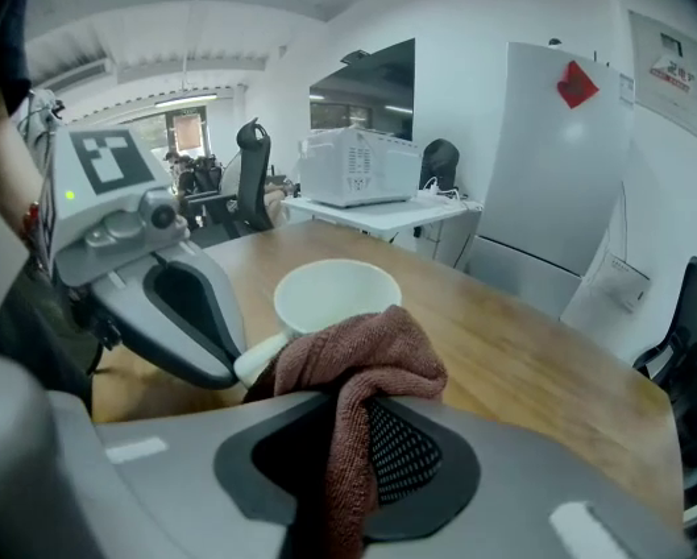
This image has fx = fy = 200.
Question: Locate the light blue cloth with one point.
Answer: I'd need a view that shows the light blue cloth, and this one doesn't.

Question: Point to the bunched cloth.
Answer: x=356, y=361

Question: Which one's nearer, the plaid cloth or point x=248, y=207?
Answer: I can't tell, because I don't see any plaid cloth.

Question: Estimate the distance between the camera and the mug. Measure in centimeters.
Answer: Roughly 17.2 centimetres.

